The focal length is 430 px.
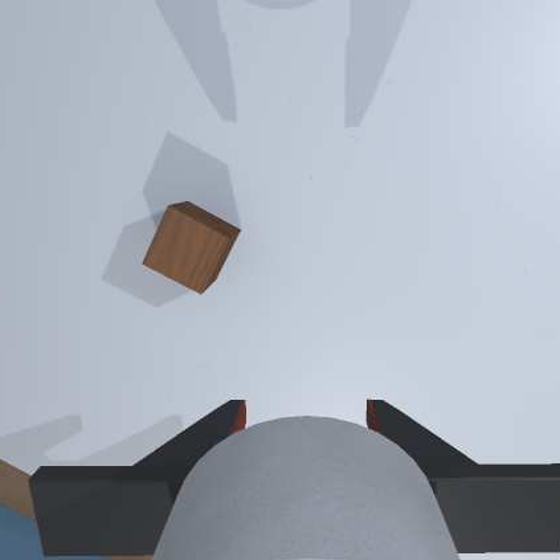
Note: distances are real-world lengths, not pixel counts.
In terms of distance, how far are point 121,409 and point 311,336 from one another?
0.419 feet

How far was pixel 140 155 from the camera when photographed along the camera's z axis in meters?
0.234

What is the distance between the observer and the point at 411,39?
0.683 ft

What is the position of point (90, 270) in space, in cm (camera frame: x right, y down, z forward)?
(-10.6, -0.5, 25.2)

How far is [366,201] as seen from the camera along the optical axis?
0.228m

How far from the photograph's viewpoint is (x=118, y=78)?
22.6cm

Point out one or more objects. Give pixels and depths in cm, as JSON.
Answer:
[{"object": "cube", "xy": [191, 245], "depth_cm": 21.0}]

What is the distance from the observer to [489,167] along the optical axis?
218 mm

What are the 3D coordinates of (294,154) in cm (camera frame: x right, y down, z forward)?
(0.8, -6.5, 22.6)

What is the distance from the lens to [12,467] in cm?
133.9

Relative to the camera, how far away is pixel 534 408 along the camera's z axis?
0.247m

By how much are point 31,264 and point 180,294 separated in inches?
3.34

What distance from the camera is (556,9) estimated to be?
7.82 inches
